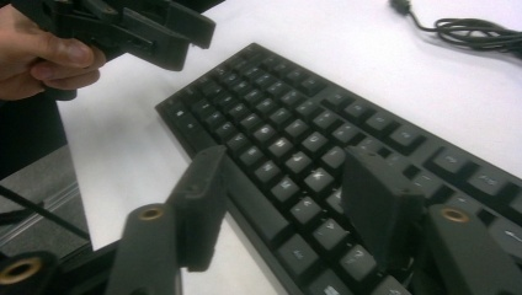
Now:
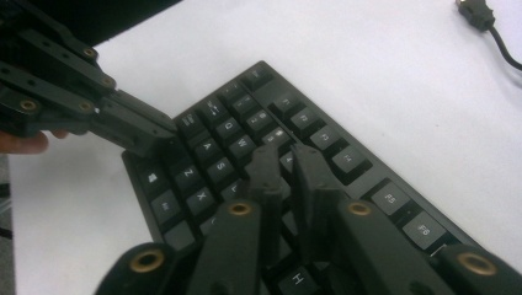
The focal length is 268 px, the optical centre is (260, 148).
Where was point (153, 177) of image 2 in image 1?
[180, 113]
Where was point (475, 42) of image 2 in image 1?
[401, 21]
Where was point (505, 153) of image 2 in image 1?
[417, 77]
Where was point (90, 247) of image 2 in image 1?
[135, 166]
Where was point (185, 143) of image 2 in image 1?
[202, 92]
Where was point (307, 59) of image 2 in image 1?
[286, 42]
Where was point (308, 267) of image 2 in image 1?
[288, 138]
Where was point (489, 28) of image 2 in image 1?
[408, 12]
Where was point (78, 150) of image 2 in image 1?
[119, 114]
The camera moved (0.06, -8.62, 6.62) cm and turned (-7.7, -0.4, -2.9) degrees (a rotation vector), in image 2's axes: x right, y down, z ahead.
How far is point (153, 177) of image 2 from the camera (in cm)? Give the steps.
In image 1: (180, 113)
Lens distortion: small
With the camera's turn undone = (180, 113) rotated by (7.7, 0.4, 2.9) degrees = (183, 71)
Parallax in y = 71 - 177 = -106 px
Pixels from centre = 71 - 148 = -77 px
Depth = (focal length · move down - pixels from centre · move ahead) / parallax = (268 · (-8.62) - (-77) · 6.62) / (-106) = (-2310.16 - (-509.74)) / (-106) = -1800.42 / (-106) = 17.0 cm
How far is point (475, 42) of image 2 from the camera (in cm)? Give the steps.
In image 1: (401, 21)
Lens distortion: small
With the camera's turn undone = (401, 21) rotated by (7.7, 0.4, 2.9) degrees = (422, -19)
Parallax in y = -19 - 42 = -61 px
Pixels from centre = -19 - 148 = -167 px
Depth = (focal length · move down - pixels from centre · move ahead) / parallax = (268 · (-8.62) - (-167) · 6.62) / (-61) = (-2310.16 - (-1105.54)) / (-61) = -1204.62 / (-61) = 19.7 cm
